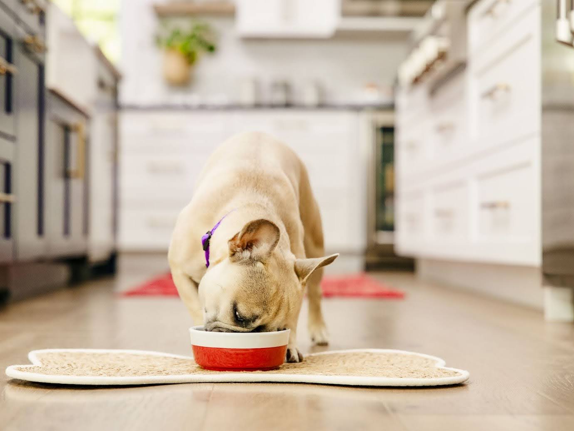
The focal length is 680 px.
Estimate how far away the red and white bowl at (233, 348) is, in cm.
138.0
